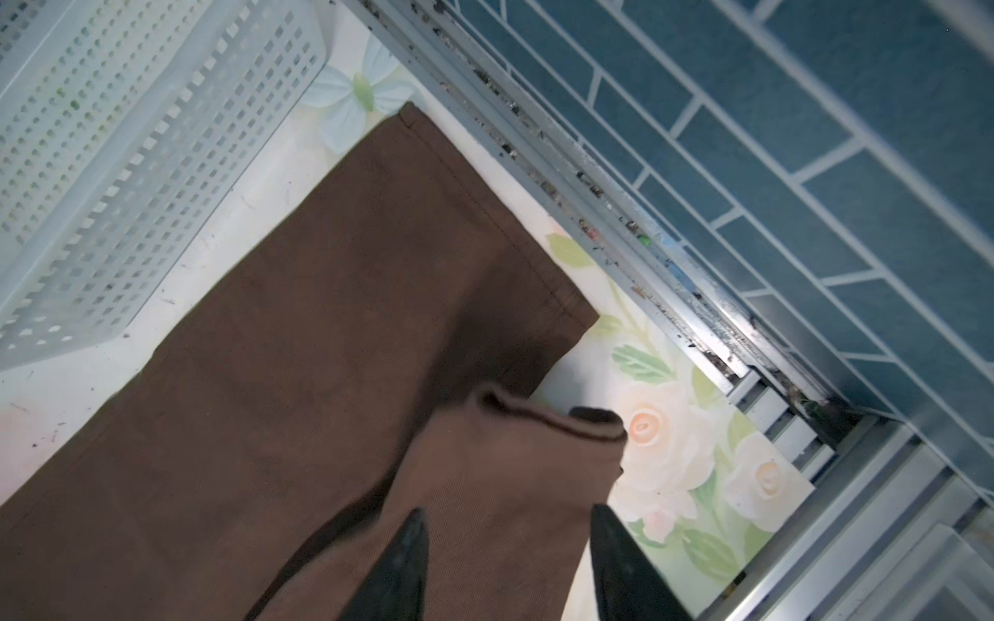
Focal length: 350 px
wrist view, how much up or down to line the jaws with the white perforated basket near 184,78? -> Up by 112 millimeters
does the gripper need to shift right to line up with the white perforated basket near 184,78 -> No
How far forward is the white perforated basket near 184,78, measured from the fingertips along where the gripper points? -> 151 millimeters
